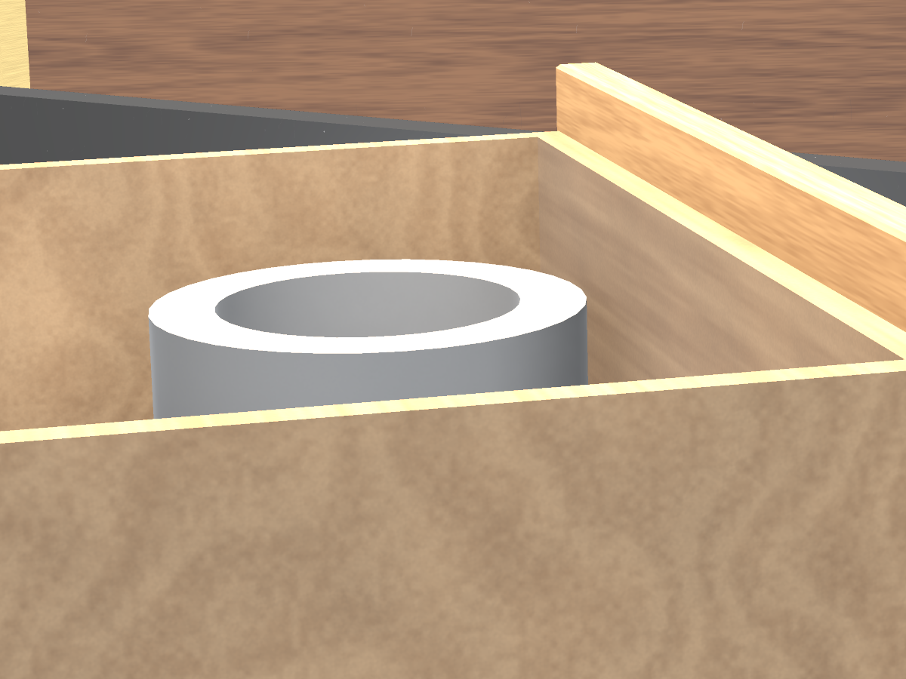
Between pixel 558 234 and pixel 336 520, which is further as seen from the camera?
pixel 558 234

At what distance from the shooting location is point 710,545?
505 millimetres

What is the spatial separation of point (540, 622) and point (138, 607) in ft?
0.232

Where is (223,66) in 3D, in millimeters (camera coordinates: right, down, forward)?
(-313, -372, 3900)

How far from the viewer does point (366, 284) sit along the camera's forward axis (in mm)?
749

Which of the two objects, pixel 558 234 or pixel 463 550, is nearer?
pixel 463 550

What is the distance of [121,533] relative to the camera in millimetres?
481

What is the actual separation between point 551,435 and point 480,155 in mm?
285

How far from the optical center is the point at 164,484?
481 millimetres

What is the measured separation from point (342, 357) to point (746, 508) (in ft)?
0.572

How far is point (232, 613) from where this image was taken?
488mm

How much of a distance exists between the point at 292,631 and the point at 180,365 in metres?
0.199

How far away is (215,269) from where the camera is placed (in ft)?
2.498

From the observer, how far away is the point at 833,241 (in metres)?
0.570

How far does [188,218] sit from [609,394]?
28.3 cm

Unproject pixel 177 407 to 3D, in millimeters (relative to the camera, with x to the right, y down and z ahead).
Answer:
(-66, 16, 687)

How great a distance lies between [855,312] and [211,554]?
0.467ft

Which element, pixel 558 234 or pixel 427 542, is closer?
pixel 427 542

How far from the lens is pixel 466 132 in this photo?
3.633 feet

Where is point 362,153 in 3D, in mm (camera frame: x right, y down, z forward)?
(-24, -50, 763)

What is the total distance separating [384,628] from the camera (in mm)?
495
